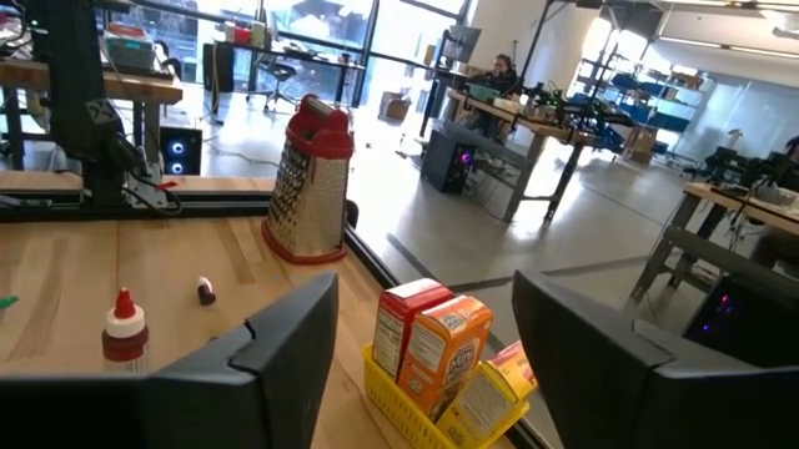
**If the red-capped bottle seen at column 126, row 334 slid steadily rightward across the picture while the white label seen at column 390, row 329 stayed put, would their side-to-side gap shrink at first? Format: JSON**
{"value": "yes"}

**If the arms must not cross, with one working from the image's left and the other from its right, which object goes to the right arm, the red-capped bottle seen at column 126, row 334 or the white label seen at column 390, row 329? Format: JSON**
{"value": "the white label"}

